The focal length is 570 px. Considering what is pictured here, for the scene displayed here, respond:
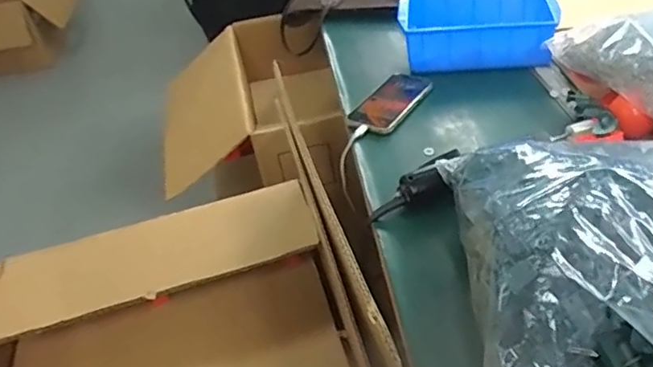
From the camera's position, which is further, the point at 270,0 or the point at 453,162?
the point at 270,0

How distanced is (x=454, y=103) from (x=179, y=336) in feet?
1.596

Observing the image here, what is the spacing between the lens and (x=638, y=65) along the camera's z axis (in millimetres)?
645

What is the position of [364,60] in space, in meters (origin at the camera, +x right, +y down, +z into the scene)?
(0.070, -0.220, 1.005)

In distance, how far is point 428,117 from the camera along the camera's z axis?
815 millimetres

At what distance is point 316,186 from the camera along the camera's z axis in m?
0.529

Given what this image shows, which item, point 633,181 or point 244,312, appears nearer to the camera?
point 633,181

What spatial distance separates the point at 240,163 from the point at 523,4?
2.772 ft

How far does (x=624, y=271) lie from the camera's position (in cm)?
41.3

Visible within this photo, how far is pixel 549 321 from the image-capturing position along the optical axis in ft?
1.259

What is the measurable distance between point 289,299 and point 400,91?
0.339 metres

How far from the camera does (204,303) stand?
2.628 ft

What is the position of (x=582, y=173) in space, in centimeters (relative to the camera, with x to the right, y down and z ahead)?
(23.6, -0.9, 49.3)

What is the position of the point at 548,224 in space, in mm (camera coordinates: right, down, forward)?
(186, 35, 454)

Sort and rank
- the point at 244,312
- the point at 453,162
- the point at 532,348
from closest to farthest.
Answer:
the point at 532,348 → the point at 453,162 → the point at 244,312

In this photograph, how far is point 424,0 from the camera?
3.181ft

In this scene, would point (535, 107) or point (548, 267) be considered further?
point (535, 107)

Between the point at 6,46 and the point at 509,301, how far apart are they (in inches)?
104.98

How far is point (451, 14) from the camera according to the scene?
965 millimetres

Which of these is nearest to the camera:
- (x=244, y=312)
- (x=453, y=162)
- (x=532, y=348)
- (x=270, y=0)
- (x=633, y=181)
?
(x=532, y=348)

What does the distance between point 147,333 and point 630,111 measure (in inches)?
26.65

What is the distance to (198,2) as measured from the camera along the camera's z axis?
1.597m

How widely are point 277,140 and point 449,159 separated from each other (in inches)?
16.56
